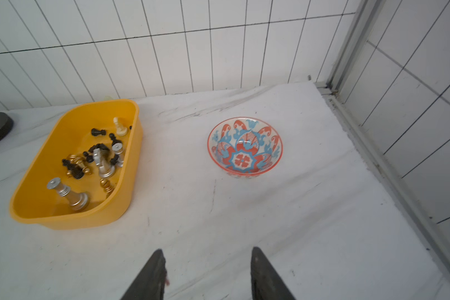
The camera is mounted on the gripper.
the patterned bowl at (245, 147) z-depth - 0.357 meters
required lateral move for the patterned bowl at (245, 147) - right
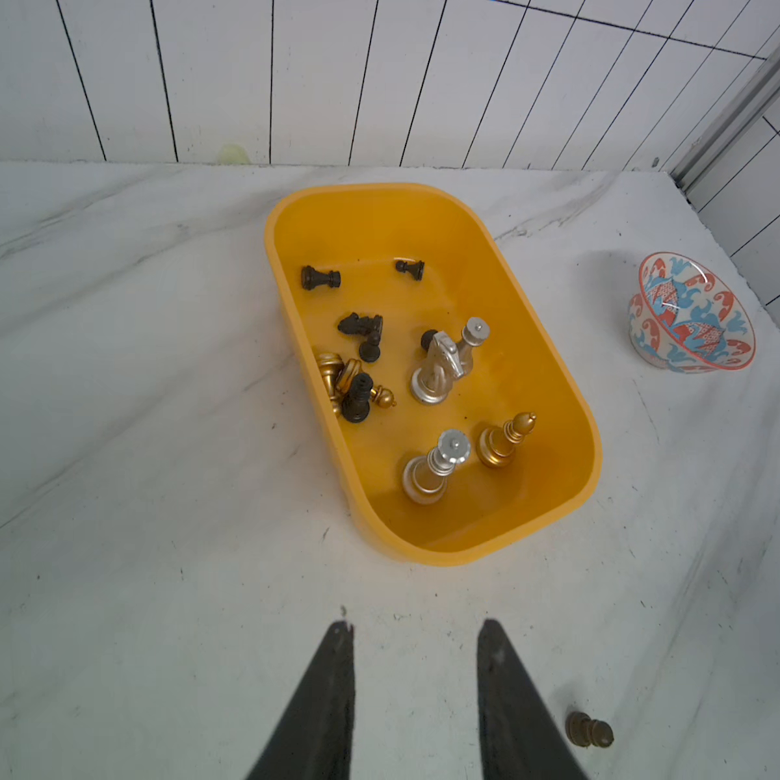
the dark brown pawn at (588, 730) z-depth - 0.240 meters
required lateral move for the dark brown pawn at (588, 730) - right
